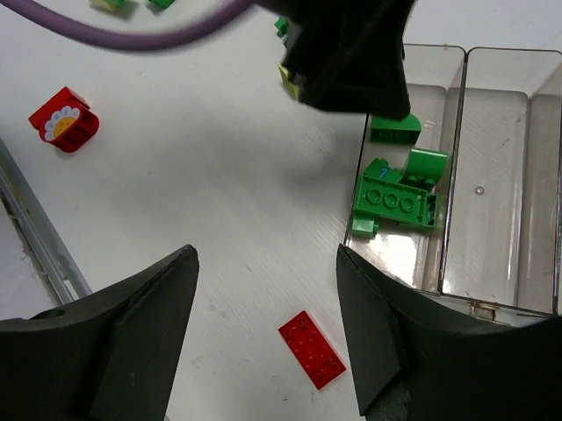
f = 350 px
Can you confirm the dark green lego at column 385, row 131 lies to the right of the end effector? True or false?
True
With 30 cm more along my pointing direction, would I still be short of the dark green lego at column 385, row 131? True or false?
False
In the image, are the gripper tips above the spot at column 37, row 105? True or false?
False
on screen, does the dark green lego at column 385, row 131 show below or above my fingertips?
Above
